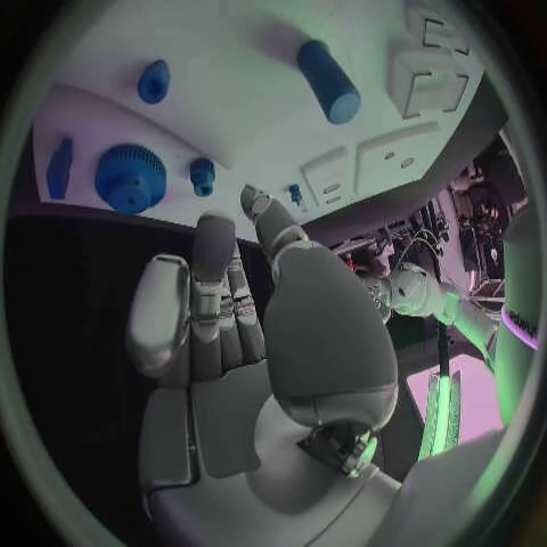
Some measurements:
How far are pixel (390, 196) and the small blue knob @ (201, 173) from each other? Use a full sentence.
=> Measured in 3D, the distance from pixel (390, 196) to the small blue knob @ (201, 173) is 35.6 centimeters.
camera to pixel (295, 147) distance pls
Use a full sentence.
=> In this image, the depth of pixel (295, 147) is roughly 12.0 centimeters.
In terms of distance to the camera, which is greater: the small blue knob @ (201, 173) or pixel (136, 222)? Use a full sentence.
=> Of the small blue knob @ (201, 173) and pixel (136, 222), the one with the larger depth is pixel (136, 222).
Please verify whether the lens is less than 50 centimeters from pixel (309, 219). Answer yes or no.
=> Yes.
